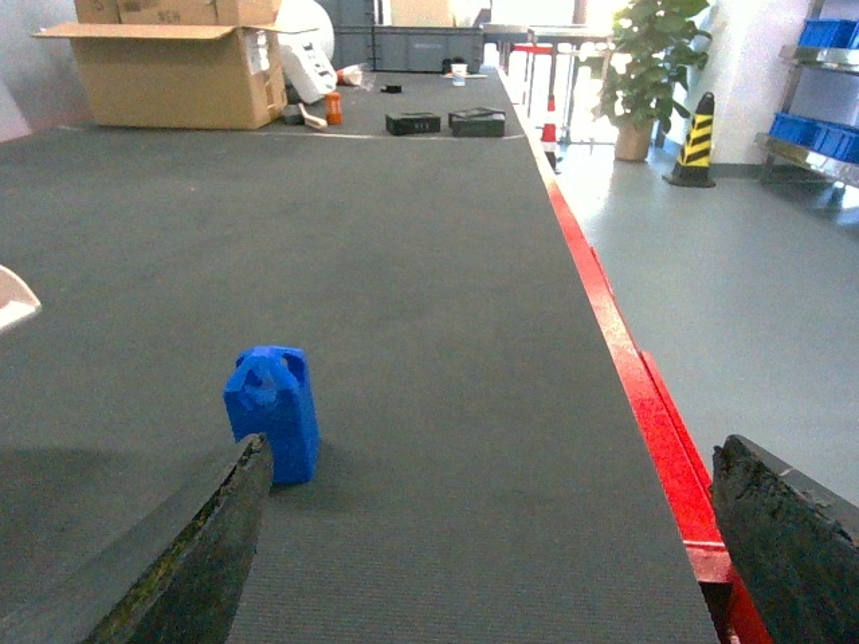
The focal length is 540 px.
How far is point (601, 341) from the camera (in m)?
0.539
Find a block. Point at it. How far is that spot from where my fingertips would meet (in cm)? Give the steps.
Where the fingertips would meet: pixel (485, 453), depth ≈ 10.1 cm
Block: pixel (275, 412), depth ≈ 33.1 cm
Forward = object depth − fingertip depth = 33.1 − 10.1 = 23.0 cm
Right of the fingertips ≈ -10.9 cm
Down from the fingertips ≈ 2.7 cm
Distance = √(forward² + right² + down²) = √(23.0² + (-10.9)² + 2.7²) = 25.6 cm
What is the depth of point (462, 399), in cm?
45.2
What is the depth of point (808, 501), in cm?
7.9
